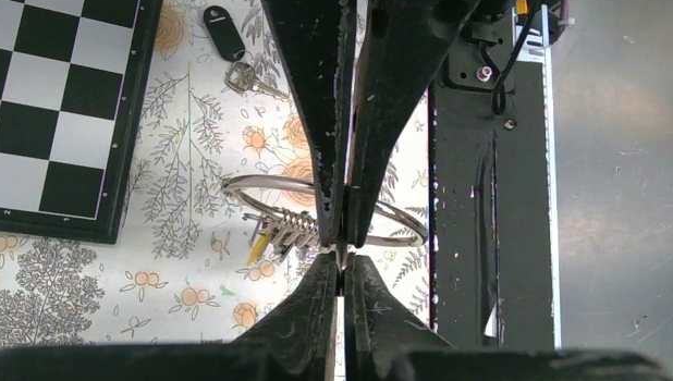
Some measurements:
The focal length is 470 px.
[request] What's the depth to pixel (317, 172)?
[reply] I'd estimate 12.2cm.
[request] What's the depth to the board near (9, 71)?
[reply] I'd estimate 32.8cm.
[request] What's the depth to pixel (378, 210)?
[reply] I'd estimate 39.5cm.
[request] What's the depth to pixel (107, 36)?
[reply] I'd estimate 34.8cm.
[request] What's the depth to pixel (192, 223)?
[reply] I'd estimate 36.2cm.
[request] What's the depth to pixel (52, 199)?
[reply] I'd estimate 32.3cm.
